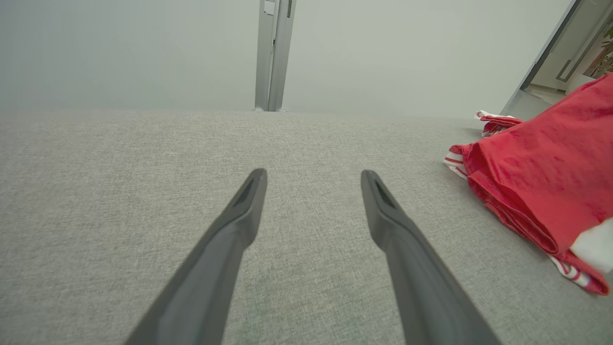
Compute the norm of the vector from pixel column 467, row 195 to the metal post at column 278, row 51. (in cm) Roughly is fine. 51
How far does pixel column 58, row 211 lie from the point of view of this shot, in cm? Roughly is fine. 15
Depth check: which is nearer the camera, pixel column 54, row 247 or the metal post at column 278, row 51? pixel column 54, row 247
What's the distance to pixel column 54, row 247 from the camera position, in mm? 129
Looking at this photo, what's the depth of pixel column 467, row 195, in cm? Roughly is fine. 24
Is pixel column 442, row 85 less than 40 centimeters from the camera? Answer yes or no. No
